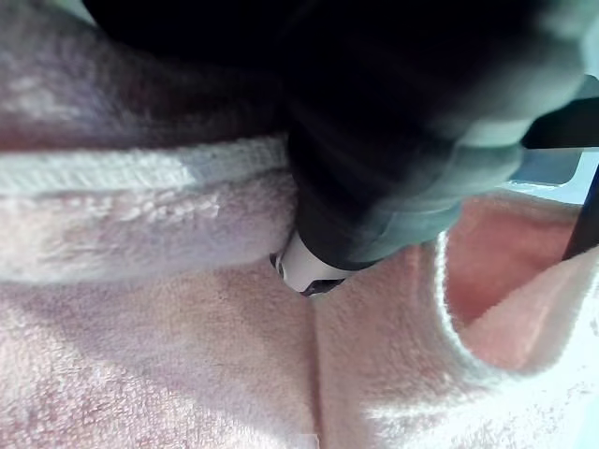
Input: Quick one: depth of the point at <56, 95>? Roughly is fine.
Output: 9 centimetres
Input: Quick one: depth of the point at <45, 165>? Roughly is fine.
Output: 9 centimetres
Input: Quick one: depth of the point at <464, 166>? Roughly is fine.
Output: 6 centimetres
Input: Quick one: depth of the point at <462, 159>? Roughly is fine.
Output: 6 centimetres
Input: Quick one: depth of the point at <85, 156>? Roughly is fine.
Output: 9 centimetres
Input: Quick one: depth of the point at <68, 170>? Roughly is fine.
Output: 9 centimetres
